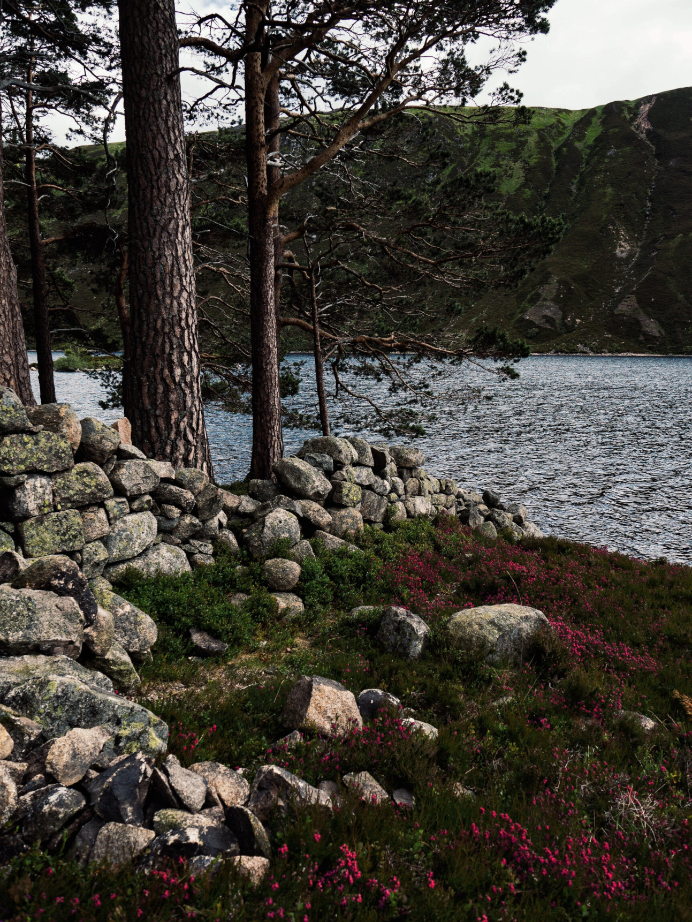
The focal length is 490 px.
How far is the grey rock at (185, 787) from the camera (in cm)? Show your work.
Endpoints: (162, 766), (205, 799)
Actual size ≈ 36.2 cm
Size in pixels = √((205 - 162)² + (799 - 766)²) = 54 px
Depth = focal length · actual size / size in pixels = 490 · 36.2 / 54 = 328.5 cm
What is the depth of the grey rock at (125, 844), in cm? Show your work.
Endpoints: (96, 837), (154, 837)
Actual size ≈ 33.2 cm
Size in pixels = 154 - 96 = 58 px
Depth = focal length · actual size / size in pixels = 490 · 33.2 / 58 = 280.5 cm
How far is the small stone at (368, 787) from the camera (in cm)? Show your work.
Endpoints: (349, 772), (380, 803)
Actual size ≈ 34.6 cm
Size in pixels = √((380 - 349)² + (803 - 772)²) = 44 px
Depth = focal length · actual size / size in pixels = 490 · 34.6 / 44 = 385.3 cm
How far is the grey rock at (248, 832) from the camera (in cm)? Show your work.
Endpoints: (239, 805), (265, 857)
Actual size ≈ 36.7 cm
Size in pixels = √((265 - 239)² + (857 - 805)²) = 58 px
Depth = focal length · actual size / size in pixels = 490 · 36.7 / 58 = 310.1 cm
